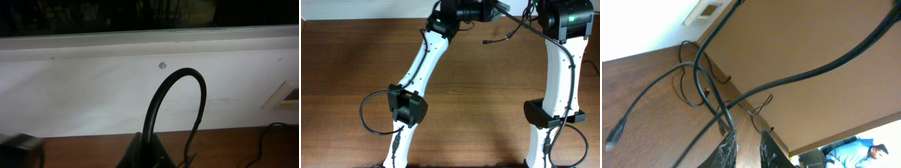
Of the point at [208, 48] and the point at [102, 144], the camera is farther from the point at [102, 144].
Of the point at [211, 66] and the point at [133, 95], the camera is farther from the point at [133, 95].
Of the point at [96, 117] and the white wall at [92, 93], the camera is farther from the point at [96, 117].
Of the point at [67, 81] and the point at [205, 116], the camera is farther from the point at [205, 116].
